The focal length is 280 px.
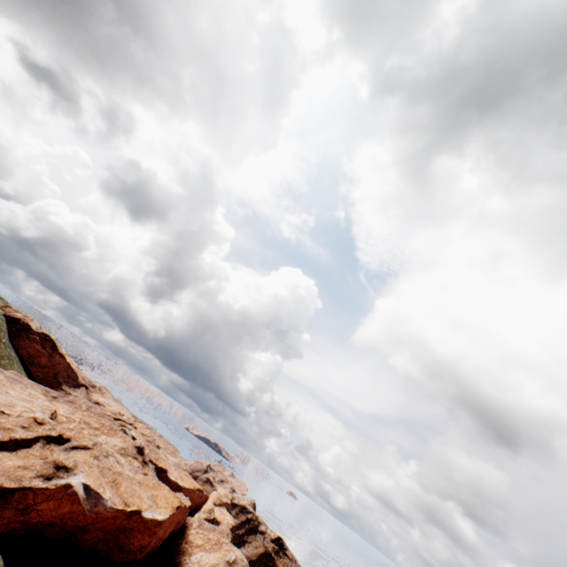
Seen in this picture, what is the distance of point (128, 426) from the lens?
68312 millimetres

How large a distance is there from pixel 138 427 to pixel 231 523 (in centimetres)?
3439

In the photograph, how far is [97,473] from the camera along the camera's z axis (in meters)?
36.2

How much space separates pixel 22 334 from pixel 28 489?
4734 centimetres

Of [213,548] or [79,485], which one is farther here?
[213,548]

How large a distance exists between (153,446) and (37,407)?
3998 cm

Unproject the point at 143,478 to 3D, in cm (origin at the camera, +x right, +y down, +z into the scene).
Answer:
(-2250, 3150, 4572)

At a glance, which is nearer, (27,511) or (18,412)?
(27,511)

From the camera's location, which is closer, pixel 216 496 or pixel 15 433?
pixel 15 433

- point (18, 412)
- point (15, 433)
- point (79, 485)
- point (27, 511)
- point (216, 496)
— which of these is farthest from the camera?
point (216, 496)

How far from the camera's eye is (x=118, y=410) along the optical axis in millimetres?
79188

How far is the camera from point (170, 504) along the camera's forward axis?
4306 cm

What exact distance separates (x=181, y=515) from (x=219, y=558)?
13.1 meters

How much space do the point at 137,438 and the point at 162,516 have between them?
31.4 metres

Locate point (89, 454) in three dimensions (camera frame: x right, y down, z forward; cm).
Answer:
(-2757, 2429, 4038)

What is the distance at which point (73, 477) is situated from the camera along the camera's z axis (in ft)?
107

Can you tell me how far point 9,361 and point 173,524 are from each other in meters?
42.0

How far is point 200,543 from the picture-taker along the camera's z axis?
5328 centimetres

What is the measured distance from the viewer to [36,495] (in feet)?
93.9

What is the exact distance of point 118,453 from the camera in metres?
53.7

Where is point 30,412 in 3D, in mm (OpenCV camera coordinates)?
(-36719, 18713, 41156)

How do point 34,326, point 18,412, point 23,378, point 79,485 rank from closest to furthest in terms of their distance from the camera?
point 79,485, point 18,412, point 23,378, point 34,326

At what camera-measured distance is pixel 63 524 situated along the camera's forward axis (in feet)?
102
